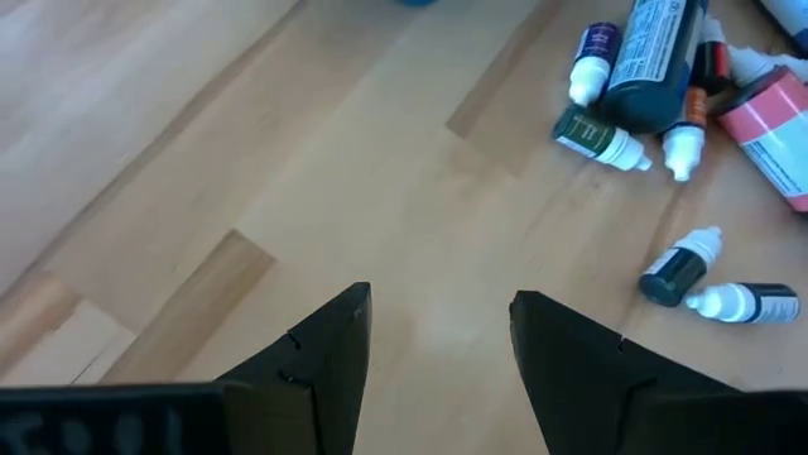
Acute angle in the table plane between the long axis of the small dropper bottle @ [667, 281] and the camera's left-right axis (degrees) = 45
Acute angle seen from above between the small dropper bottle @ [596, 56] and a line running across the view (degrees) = 67
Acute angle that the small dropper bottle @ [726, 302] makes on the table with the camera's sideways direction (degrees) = 0
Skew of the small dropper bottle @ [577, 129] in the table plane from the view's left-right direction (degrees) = 31
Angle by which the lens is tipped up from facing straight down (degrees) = 17
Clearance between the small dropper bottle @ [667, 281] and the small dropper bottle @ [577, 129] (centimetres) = 3.6
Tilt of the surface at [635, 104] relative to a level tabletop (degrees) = 77
